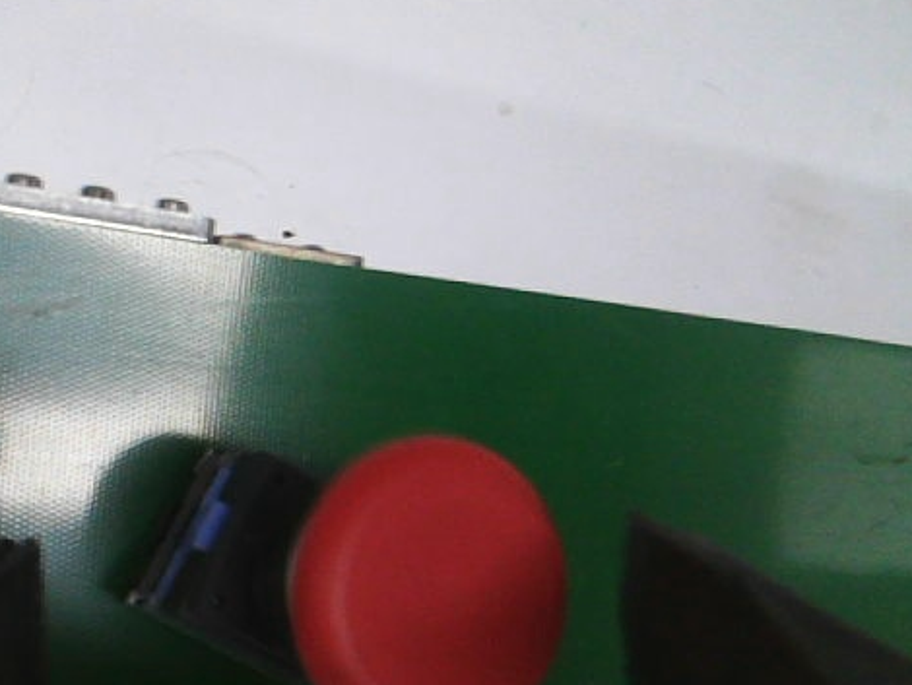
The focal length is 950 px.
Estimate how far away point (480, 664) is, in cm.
11.7
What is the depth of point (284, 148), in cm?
26.7
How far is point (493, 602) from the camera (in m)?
0.119
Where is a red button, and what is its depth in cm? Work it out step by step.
Position in the image: (427, 565)
Edges: (290, 593), (565, 593)
Apparent size = 565 - 290 = 275 px
Physical size ≈ 3.6 cm
Distance from the camera = focal length · physical size / apparent size = 950 · 3.6 / 275 = 12.4 cm
